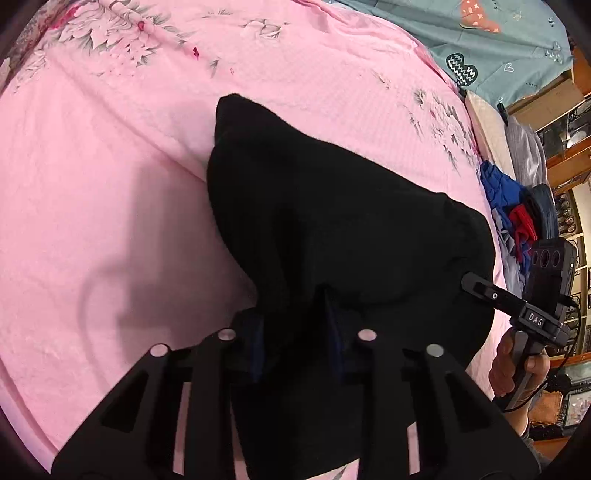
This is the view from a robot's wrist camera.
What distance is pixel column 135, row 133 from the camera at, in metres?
0.111 metres.
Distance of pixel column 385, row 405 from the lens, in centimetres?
4.3 centimetres.
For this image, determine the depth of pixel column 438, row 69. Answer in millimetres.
388 millimetres.
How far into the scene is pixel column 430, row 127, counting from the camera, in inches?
11.5 inches.
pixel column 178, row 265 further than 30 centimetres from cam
No.
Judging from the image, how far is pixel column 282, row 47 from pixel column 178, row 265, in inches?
9.2 inches.
